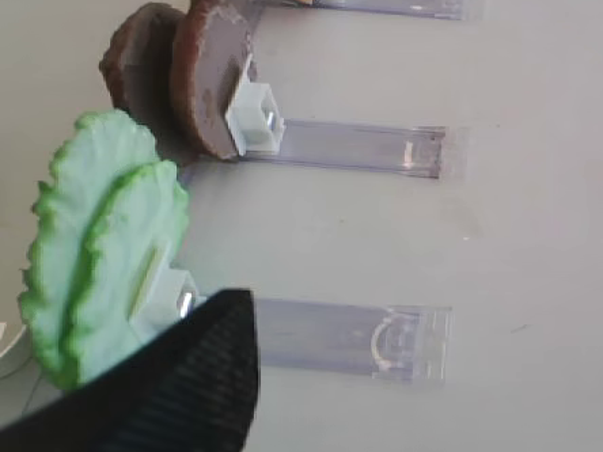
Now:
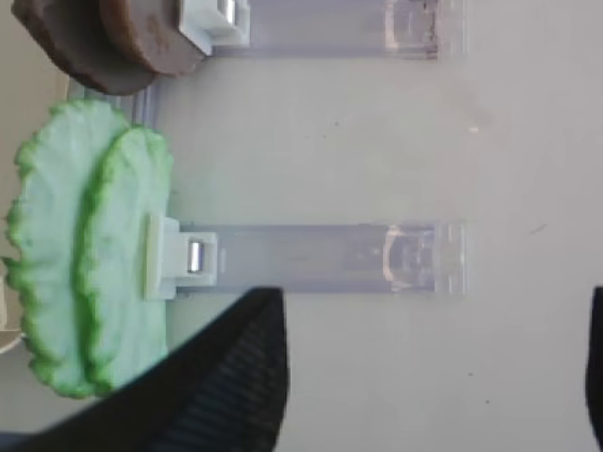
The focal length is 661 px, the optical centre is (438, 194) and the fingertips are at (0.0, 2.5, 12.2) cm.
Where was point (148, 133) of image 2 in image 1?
[176, 179]
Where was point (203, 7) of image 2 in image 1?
[249, 105]
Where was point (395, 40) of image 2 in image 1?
[410, 160]
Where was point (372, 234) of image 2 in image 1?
[361, 315]
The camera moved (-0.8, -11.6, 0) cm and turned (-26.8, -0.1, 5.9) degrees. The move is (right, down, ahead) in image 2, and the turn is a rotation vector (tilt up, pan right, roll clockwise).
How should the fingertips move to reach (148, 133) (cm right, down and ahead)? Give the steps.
Match in image 1: (176, 179)
Lens distortion: small
Without the rotation = (176, 179) rotated by (26.8, 0.1, -5.9) degrees = (128, -125)
Parallax in y = -125 − 133 = -258 px
Pixels from centre = -125 − 194 = -319 px
Depth = (focal length × move down − pixels from centre × move ahead) ÷ parallax = (661 × (-11.6) − (-319) × 0) ÷ (-258) = (-7667.6 − 0) ÷ (-258) = -7667.6 ÷ (-258) = 29.7 cm
Right of the camera = (x − centre x) × depth ÷ focal length = (148 − 438) × 29.7 ÷ 661 = -13.0 cm
Down from the camera = (y − centre y) × depth ÷ focal length = (133 − 194) × 29.7 ÷ 661 = -2.7 cm
From the fingertips = (right, down, depth) − fingertips = (-13.0, -2.7, 29.7) − (0.0, 2.5, 12.2) = (-13.0, -5.2, 17.5) cm
Between the fingers? no
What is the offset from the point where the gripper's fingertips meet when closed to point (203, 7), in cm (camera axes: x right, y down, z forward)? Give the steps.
Match in image 1: (249, 105)
Lens distortion: small
Without the rotation = (249, 105) rotated by (26.8, 0.1, -5.9) degrees = (186, -232)
Parallax in y = -232 − 7 = -239 px
Pixels from centre = -232 − 194 = -426 px
Depth = (focal length × move down − pixels from centre × move ahead) ÷ parallax = (661 × (-11.6) − (-426) × 0) ÷ (-239) = (-7667.6 − 0) ÷ (-239) = -7667.6 ÷ (-239) = 32.1 cm
Right of the camera = (x − centre x) × depth ÷ focal length = (203 − 438) × 32.1 ÷ 661 = -11.4 cm
Down from the camera = (y − centre y) × depth ÷ focal length = (7 − 194) × 32.1 ÷ 661 = -9.1 cm
From the fingertips = (right, down, depth) − fingertips = (-11.4, -9.1, 32.1) − (0.0, 2.5, 12.2) = (-11.4, -11.6, 19.9) cm
Between the fingers? no
